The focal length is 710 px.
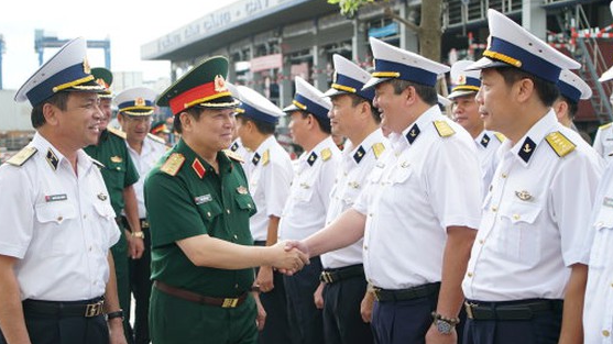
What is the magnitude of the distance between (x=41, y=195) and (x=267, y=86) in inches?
1062

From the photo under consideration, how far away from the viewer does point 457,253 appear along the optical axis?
3.29 meters

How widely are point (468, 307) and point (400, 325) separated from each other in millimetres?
507

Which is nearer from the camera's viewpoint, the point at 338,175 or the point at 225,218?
the point at 225,218

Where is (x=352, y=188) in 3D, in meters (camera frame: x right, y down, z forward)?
(0.28, 0.10, 4.35)

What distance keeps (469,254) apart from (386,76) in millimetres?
1036

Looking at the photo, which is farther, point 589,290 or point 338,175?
point 338,175

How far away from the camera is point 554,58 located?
9.87 feet

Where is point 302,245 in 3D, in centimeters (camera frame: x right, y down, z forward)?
(-2, 38, 369)

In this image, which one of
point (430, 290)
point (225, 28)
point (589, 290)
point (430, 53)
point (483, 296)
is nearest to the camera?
point (589, 290)

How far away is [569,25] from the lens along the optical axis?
16.1 m

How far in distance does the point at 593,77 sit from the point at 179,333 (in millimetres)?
11971

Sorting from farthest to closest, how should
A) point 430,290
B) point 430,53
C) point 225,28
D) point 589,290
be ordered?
point 225,28, point 430,53, point 430,290, point 589,290

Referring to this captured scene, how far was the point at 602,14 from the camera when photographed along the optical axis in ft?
60.0

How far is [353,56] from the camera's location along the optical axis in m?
24.5

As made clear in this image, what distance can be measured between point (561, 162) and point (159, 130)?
7.23 meters

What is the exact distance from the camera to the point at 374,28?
23887mm

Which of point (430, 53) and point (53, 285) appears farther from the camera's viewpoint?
point (430, 53)

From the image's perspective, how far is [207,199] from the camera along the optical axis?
10.9 ft

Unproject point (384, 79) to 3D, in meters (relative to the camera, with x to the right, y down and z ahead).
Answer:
(0.41, -0.49, 3.76)

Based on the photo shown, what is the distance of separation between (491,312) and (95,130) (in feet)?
6.33

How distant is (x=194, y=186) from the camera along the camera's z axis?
3294mm

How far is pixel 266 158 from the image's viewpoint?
5488 mm
